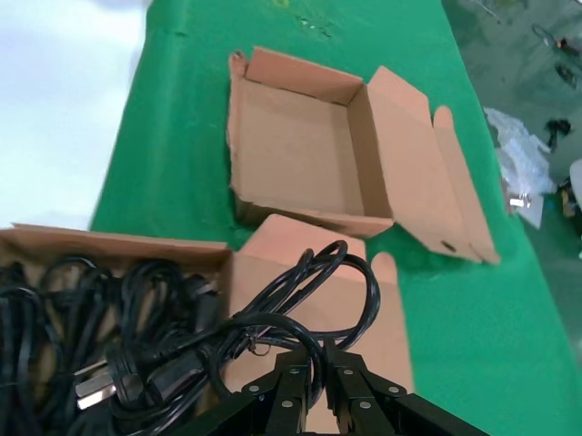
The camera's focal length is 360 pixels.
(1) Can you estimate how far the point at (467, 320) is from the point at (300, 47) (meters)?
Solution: 0.503
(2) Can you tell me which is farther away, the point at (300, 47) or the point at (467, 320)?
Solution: point at (300, 47)
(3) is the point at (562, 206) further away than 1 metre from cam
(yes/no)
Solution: yes
